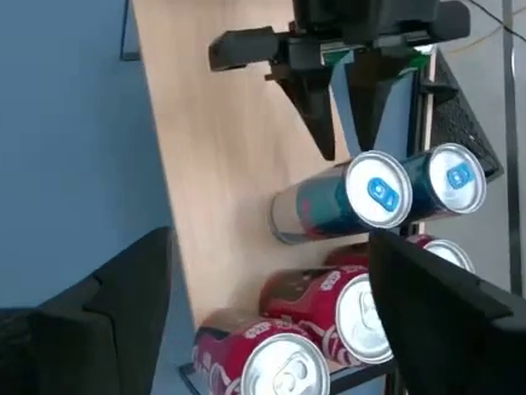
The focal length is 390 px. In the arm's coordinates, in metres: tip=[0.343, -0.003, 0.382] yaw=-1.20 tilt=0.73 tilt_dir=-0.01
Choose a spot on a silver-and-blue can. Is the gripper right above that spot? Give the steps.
Silver-and-blue can: pixel (352, 200)
Where the gripper would land: (141, 289)
Offset right in the picture ≈ 0.105 m
Offset up in the picture ≈ 0.048 m
Picture right, in the arm's axes = (cos(yaw), sin(yaw)) = (cos(-1.20), sin(-1.20)) = (0.362, -0.932)
Picture up, in the arm's axes = (-sin(yaw), cos(yaw)) = (0.932, 0.362)
Move = offset right · picture right + offset up · picture up = 0.105 · (0.362, -0.932) + 0.048 · (0.932, 0.362) = (0.083, -0.080) m
Goal = tip + move = (0.343, -0.003) + (0.083, -0.080) = (0.426, -0.083) m
Distance to move = √(0.083² + (-0.080)²) = 0.115 m
Lined up (within 0.02 m)? 0.115 ≥ 0.02, so no
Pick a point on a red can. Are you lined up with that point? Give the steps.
Red can: pixel (321, 298)
Where the gripper would land: (141, 289)
Offset right in the picture ≈ 0.090 m
Offset up in the picture ≈ -0.012 m
Picture right, in the arm's axes = (cos(yaw), sin(yaw)) = (cos(-1.20), sin(-1.20)) = (0.362, -0.932)
Picture up, in the arm's axes = (-sin(yaw), cos(yaw)) = (0.932, 0.362)
Move = offset right · picture right + offset up · picture up = 0.090 · (0.362, -0.932) + (-0.012) · (0.932, 0.362) = (0.021, -0.088) m
Goal = tip + move = (0.343, -0.003) + (0.021, -0.088) = (0.364, -0.091) m
Distance to move = √(0.021² + (-0.088)²) = 0.090 m
Lined up (within 0.02 m)? 0.090 ≥ 0.02, so no
